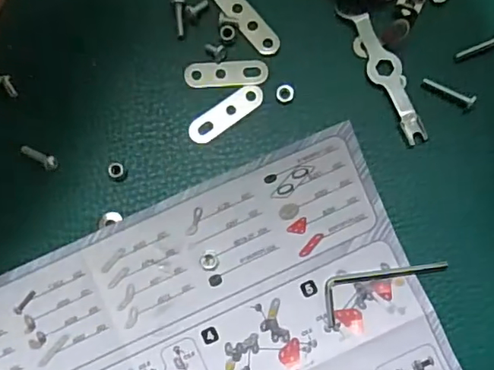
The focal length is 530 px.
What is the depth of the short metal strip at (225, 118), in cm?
21.5
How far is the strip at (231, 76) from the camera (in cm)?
21.7
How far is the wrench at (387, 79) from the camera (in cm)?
21.5
